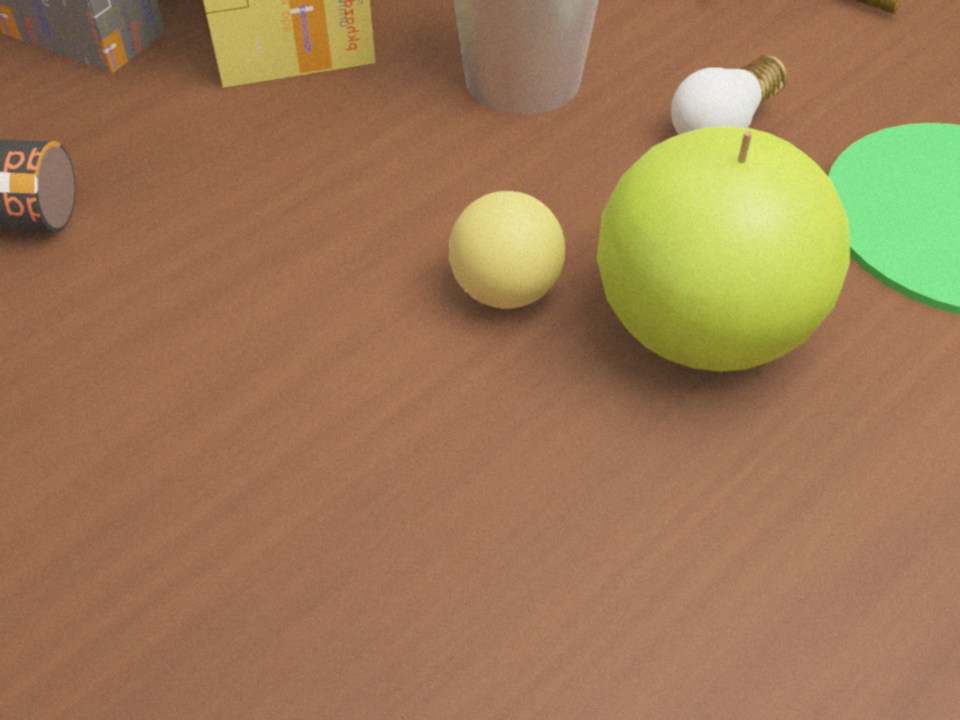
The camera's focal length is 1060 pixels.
Q: need distance the bulb at (726, 95) to the ball at (506, 249)
A: approx 12.3 centimetres
Q: Depth estimate for the bulb at (726, 95), please.
A: Looks like 40.4 centimetres.
Q: Q: distance between point (642, 455) and point (466, 24)?
A: Close to 19.4 centimetres.
Q: the camera and the ball at (506, 249) more than 72 centimetres apart? Write 1 for yes and 0 for no.
A: 0
Q: Find the distance between point (655, 27) and point (340, 299).
A: About 21.4 centimetres apart.
Q: what is the distance from camera to point (96, 11) minus the distance to point (550, 595)
A: It's 13.8 centimetres deeper.
